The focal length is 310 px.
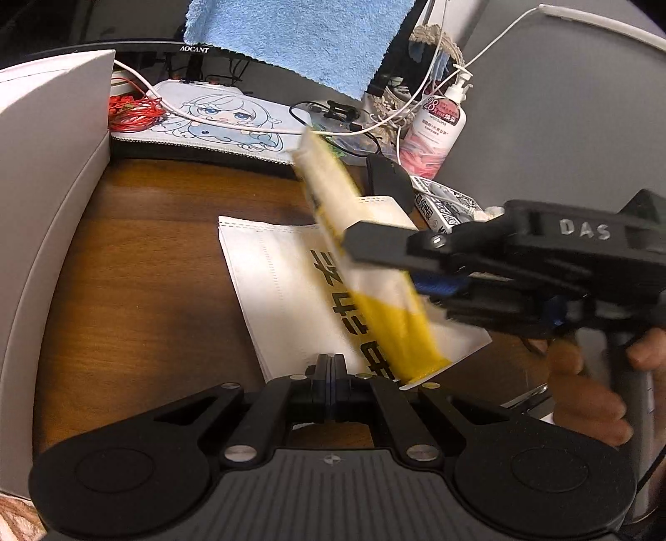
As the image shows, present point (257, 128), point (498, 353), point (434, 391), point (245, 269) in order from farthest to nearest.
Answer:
point (257, 128) > point (498, 353) > point (245, 269) > point (434, 391)

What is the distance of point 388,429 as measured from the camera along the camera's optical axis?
71 millimetres

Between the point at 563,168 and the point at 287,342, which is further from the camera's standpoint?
the point at 563,168

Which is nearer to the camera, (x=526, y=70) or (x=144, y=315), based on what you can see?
(x=144, y=315)

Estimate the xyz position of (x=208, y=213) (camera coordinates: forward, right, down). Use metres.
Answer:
(0.227, -0.099, -0.061)

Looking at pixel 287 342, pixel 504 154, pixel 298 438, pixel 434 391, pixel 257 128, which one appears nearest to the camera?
pixel 434 391

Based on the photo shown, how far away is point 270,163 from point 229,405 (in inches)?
10.03

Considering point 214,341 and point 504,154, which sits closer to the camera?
point 214,341

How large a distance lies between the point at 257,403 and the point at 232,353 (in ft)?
0.264

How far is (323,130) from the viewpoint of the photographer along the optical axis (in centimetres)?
36.5

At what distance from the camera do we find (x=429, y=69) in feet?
1.332

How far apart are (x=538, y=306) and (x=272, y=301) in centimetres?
16.5

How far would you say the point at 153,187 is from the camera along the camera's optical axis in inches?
8.83

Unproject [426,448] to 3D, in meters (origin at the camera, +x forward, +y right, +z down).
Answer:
(0.061, 0.021, 0.036)

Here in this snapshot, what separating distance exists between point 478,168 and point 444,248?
408 mm

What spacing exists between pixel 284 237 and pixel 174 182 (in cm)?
11.8

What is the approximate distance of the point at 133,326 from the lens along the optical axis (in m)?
0.143

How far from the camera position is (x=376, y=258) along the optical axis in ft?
0.437

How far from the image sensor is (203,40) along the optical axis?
11.28 inches

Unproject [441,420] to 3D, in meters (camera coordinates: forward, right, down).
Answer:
(0.076, 0.030, 0.036)

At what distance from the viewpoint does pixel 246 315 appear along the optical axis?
0.177 metres

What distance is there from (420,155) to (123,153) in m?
0.392

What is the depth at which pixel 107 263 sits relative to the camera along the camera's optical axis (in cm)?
15.9
